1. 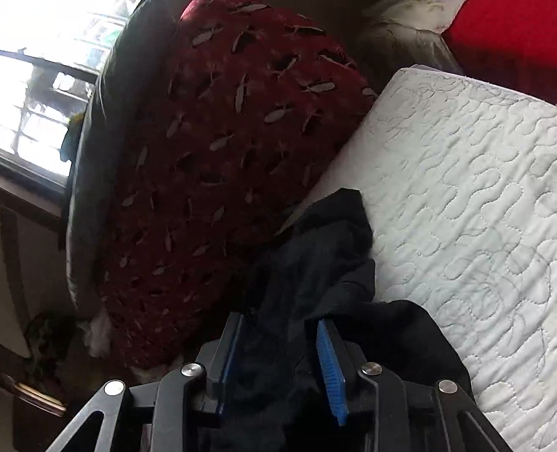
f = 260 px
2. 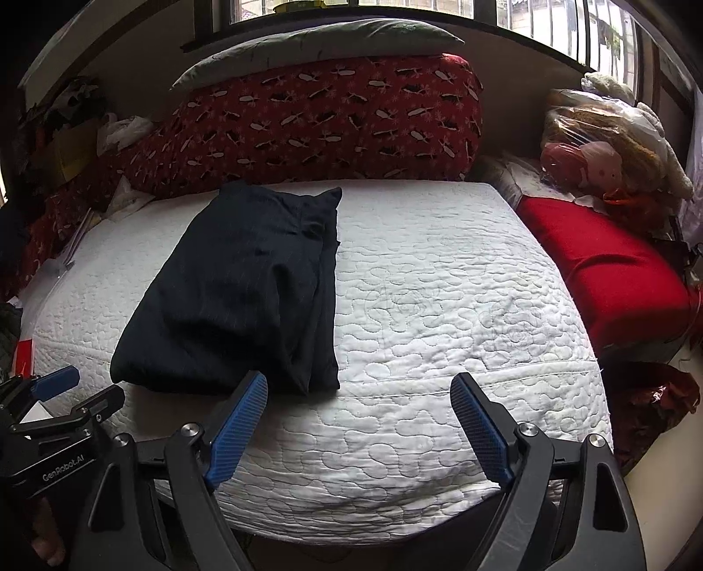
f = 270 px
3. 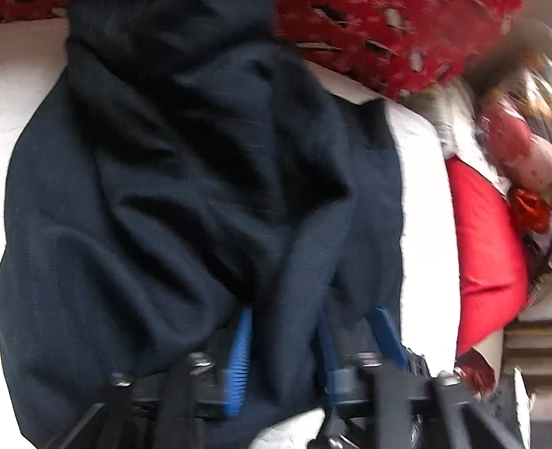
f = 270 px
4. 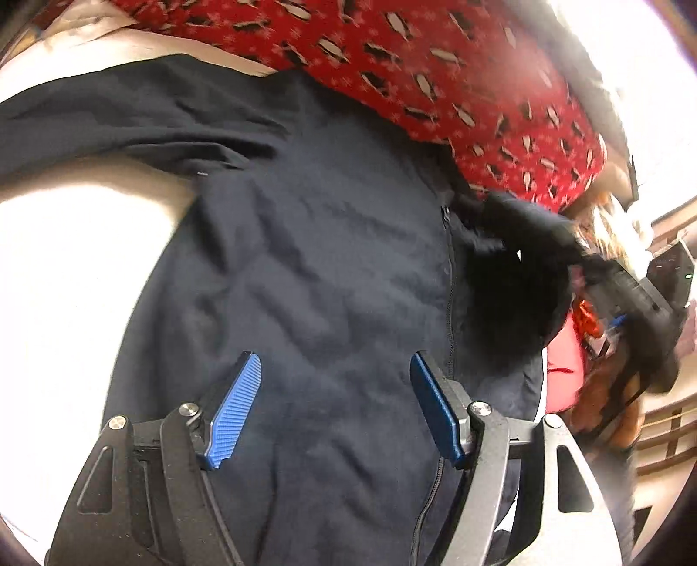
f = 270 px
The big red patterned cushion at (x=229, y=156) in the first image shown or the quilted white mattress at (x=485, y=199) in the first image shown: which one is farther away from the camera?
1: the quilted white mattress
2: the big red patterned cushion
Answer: 2
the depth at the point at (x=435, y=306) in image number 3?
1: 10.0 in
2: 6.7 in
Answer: 1
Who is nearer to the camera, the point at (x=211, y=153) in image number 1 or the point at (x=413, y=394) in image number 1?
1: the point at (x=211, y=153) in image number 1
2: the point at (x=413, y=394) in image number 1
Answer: 2
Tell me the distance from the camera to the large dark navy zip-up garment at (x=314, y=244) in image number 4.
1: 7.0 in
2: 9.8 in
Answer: 1
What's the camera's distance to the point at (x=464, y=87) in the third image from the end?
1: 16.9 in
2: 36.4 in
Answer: 1
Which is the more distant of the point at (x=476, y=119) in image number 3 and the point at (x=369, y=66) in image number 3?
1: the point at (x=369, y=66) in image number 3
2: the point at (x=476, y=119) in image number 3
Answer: 2
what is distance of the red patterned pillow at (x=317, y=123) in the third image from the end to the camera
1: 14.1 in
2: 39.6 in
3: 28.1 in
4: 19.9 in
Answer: 4
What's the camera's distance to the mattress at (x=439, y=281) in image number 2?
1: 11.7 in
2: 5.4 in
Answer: 1
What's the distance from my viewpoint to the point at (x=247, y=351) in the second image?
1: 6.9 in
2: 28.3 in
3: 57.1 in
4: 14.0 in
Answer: 1
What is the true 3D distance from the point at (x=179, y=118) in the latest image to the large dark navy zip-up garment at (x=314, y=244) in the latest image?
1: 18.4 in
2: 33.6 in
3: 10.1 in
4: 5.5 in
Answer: 4
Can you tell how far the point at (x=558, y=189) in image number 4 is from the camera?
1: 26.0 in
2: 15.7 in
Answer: 2
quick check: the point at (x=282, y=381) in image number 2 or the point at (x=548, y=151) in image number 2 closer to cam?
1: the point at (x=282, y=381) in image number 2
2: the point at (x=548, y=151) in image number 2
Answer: 1
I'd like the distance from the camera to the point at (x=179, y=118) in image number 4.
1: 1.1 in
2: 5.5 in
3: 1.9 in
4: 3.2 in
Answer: 2
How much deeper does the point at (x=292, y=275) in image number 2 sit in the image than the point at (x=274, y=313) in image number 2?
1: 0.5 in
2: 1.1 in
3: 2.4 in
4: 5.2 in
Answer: 2
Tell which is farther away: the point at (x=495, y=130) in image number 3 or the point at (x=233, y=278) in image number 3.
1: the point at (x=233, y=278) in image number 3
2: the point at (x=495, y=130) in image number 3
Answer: 2
